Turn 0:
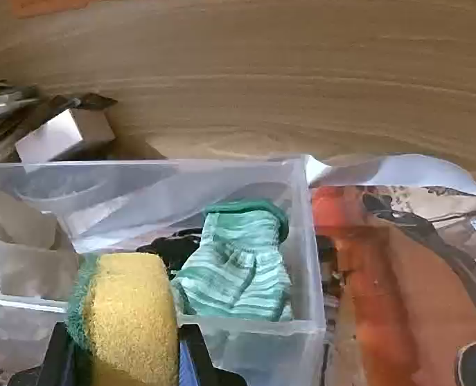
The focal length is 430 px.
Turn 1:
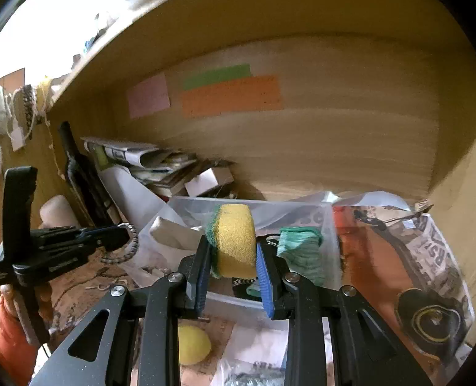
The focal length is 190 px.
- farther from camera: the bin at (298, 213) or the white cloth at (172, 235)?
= bin
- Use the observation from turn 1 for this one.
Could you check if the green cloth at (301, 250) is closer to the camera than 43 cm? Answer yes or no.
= Yes.
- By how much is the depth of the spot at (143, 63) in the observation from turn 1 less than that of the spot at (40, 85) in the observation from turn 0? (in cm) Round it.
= 17
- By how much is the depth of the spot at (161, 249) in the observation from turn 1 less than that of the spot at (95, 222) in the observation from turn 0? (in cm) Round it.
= 15
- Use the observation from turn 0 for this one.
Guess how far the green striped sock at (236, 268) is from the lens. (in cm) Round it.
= 24
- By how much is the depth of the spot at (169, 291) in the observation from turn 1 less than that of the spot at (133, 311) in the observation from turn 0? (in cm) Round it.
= 5
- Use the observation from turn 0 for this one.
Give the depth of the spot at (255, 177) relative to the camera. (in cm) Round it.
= 31
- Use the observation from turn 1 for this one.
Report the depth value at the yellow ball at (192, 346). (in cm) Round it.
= 13
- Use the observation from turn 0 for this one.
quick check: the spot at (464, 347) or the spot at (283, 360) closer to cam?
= spot at (283, 360)
